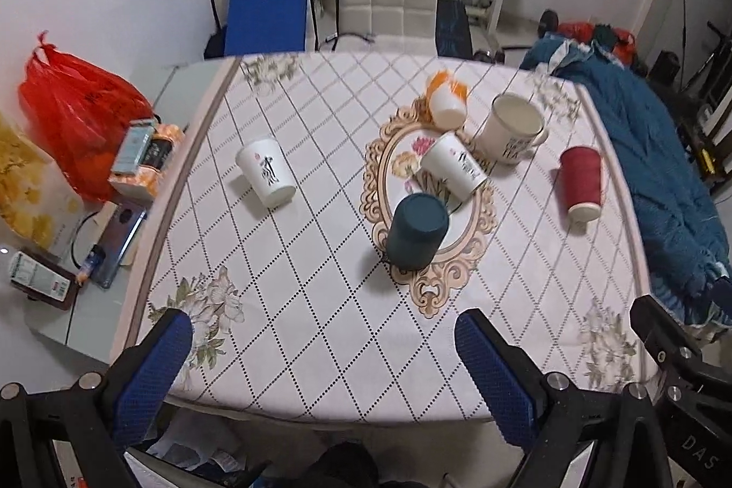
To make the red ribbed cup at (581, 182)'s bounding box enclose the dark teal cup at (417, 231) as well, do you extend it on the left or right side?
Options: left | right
left
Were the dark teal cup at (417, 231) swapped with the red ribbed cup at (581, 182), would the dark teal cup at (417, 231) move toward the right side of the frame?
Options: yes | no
yes
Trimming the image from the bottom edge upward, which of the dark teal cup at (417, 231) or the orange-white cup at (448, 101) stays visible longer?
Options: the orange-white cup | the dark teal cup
the orange-white cup
